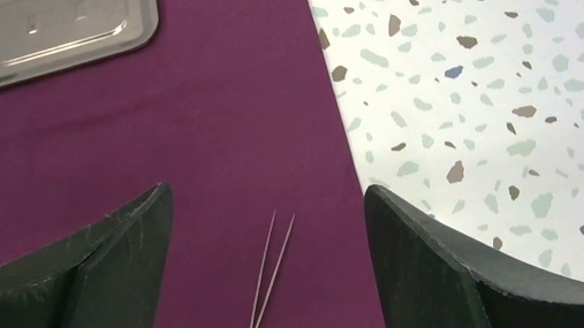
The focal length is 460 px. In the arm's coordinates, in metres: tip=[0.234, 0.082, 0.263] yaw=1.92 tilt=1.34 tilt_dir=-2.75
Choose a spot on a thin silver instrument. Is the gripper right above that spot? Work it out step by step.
Thin silver instrument: at (253, 322)
Where the gripper would land: (316, 297)
Error right in the picture ≈ -0.051 m
Error up in the picture ≈ -0.020 m
Picture right, in the arm's axes = (cos(yaw), sin(yaw)) = (cos(1.92), sin(1.92)) = (-0.342, 0.940)
Picture up, in the arm's axes = (-sin(yaw), cos(yaw)) = (-0.940, -0.342)
Move = error right · picture right + error up · picture up = -0.051 · (-0.342, 0.940) + (-0.020) · (-0.940, -0.342) = (0.036, -0.041) m
Target = tip + move = (0.234, 0.082) + (0.036, -0.041) = (0.270, 0.041) m
Distance to move = √(0.036² + (-0.041)²) = 0.055 m
Lined up (within 0.02 m)? 0.055 ≥ 0.02, so no
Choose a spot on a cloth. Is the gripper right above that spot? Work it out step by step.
Cloth: at (220, 112)
Where the gripper would land: (316, 297)
Error right in the picture ≈ -0.087 m
Error up in the picture ≈ 0.174 m
Picture right, in the arm's axes = (cos(yaw), sin(yaw)) = (cos(1.92), sin(1.92)) = (-0.342, 0.940)
Picture up, in the arm's axes = (-sin(yaw), cos(yaw)) = (-0.940, -0.342)
Move = error right · picture right + error up · picture up = -0.087 · (-0.342, 0.940) + 0.174 · (-0.940, -0.342) = (-0.134, -0.141) m
Target = tip + move = (0.234, 0.082) + (-0.134, -0.141) = (0.100, -0.059) m
Distance to move = √((-0.134)² + (-0.141)²) = 0.195 m
Lined up (within 0.02 m)? 0.195 ≥ 0.02, so no
